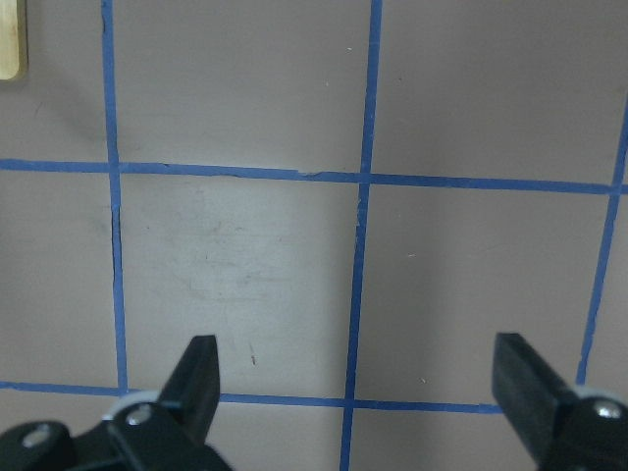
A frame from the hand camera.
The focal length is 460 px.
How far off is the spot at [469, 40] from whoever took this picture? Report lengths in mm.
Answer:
408 millimeters
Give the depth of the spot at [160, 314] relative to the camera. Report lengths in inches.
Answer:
18.3 inches
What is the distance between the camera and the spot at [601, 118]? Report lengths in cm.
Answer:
42.1 centimeters
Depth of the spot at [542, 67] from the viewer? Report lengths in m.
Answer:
0.412 meters
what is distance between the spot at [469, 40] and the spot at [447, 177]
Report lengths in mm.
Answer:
122 millimeters
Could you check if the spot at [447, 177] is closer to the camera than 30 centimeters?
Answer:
nope
